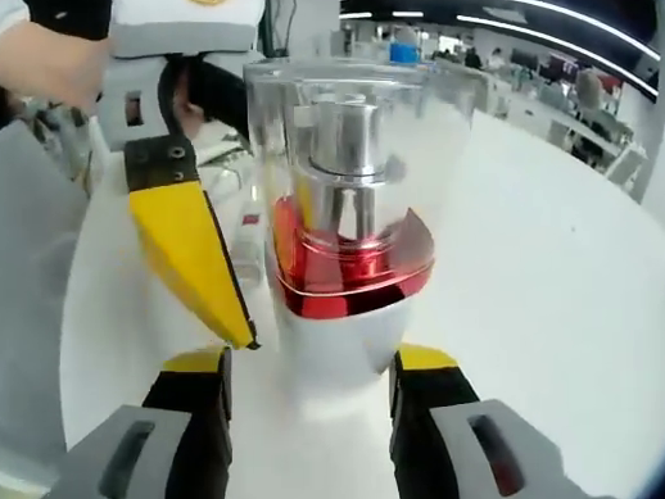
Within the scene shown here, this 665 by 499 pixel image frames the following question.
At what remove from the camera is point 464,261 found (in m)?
0.244

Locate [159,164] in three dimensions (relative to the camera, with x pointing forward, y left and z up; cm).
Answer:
(8.3, 6.4, 3.1)

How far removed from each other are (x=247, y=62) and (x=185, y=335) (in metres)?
0.187

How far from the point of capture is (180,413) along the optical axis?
0.058 meters

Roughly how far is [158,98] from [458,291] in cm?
24.8

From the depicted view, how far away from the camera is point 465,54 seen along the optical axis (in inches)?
153.87

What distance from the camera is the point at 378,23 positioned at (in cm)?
407.0

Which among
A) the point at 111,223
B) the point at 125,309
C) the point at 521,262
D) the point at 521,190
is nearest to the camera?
the point at 125,309

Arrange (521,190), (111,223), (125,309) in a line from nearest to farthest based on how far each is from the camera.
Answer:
(125,309) < (111,223) < (521,190)

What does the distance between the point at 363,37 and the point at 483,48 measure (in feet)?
8.270

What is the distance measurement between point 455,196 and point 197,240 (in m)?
0.332

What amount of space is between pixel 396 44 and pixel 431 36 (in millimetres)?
2874

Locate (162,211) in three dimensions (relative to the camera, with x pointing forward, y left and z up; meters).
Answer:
(0.079, 0.058, 0.012)

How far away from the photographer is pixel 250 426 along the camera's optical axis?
0.434ft

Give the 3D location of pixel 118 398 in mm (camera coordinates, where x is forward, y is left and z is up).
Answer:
(124, 145, -110)

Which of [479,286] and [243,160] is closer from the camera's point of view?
[479,286]

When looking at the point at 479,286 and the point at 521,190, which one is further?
the point at 521,190

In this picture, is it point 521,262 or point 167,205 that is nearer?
point 167,205

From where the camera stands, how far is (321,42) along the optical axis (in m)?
3.404

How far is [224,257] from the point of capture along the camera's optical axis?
87 mm

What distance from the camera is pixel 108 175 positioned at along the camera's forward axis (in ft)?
1.237

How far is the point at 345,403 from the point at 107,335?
19.3cm

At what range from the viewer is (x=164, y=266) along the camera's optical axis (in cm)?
8.1
